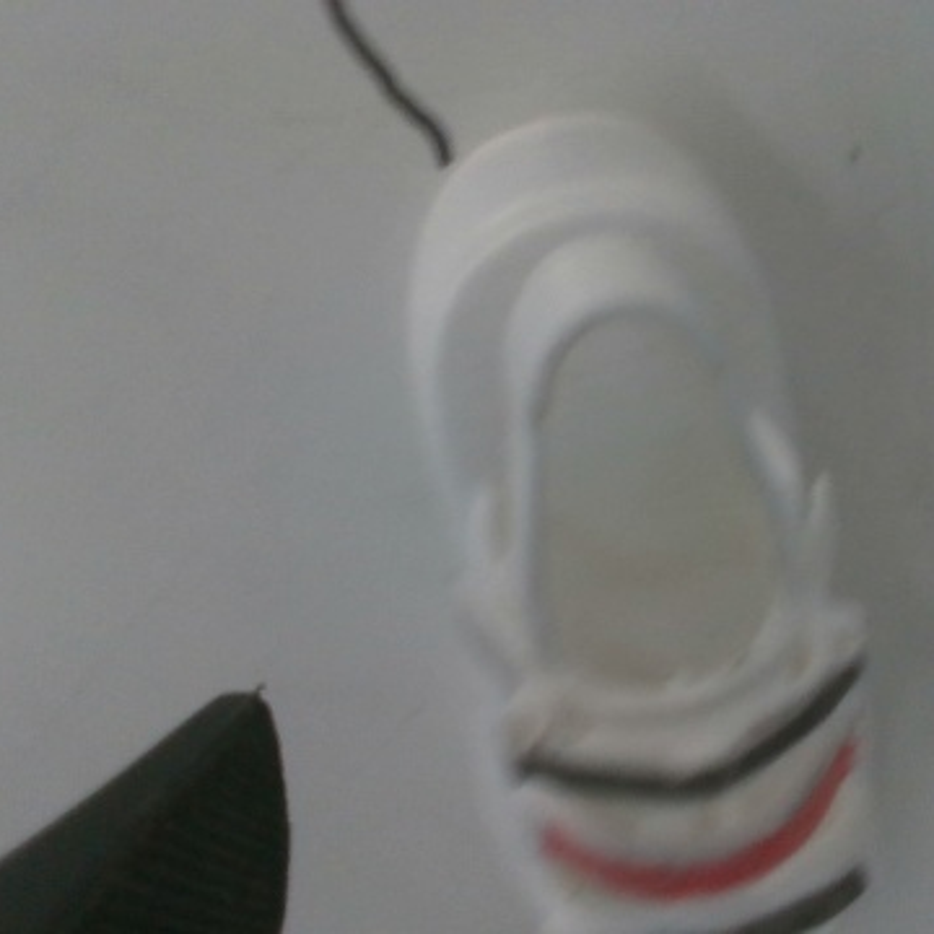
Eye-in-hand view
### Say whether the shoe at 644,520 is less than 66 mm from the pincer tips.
Yes

